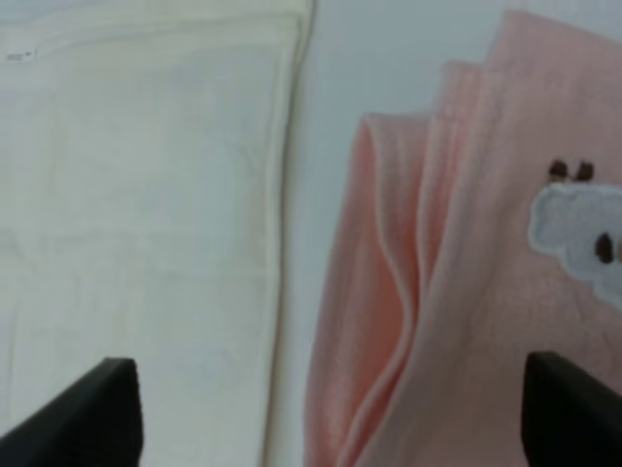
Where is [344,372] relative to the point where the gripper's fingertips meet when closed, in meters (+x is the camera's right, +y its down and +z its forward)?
(0.008, 0.018, 0.089)

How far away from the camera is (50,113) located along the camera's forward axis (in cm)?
32.6

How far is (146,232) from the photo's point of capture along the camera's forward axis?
0.948ft

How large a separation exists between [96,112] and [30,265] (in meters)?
0.088

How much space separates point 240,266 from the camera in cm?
26.3

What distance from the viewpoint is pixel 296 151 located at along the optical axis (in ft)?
0.852

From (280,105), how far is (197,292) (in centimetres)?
9.3

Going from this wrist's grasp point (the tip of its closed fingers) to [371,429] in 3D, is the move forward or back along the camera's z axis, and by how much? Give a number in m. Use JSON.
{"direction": "forward", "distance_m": 0.080}

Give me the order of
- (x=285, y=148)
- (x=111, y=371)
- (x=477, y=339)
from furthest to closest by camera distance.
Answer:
(x=285, y=148), (x=477, y=339), (x=111, y=371)

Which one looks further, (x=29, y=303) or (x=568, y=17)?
(x=29, y=303)

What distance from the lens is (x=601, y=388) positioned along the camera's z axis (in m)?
0.100

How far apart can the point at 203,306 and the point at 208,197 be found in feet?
0.166

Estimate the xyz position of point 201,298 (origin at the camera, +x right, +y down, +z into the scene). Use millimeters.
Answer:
(-51, 28, 269)

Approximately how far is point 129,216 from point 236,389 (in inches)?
4.11

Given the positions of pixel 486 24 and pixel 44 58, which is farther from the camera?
pixel 44 58

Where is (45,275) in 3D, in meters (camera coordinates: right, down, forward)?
(-0.140, 0.021, 0.312)

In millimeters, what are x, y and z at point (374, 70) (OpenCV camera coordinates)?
(26, -70, 251)

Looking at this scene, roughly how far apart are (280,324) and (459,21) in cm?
14.3

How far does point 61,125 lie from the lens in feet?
1.057

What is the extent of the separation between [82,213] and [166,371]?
0.098 m

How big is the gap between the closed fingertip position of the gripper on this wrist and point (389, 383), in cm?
8.4

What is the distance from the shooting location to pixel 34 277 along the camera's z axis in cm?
31.5

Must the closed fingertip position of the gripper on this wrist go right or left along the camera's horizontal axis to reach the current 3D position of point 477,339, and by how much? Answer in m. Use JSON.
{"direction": "right", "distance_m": 0.050}

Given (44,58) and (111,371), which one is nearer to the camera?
(111,371)

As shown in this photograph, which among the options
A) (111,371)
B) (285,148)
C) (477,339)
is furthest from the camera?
(285,148)

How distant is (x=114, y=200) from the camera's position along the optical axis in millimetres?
301

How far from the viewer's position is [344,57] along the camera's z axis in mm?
259
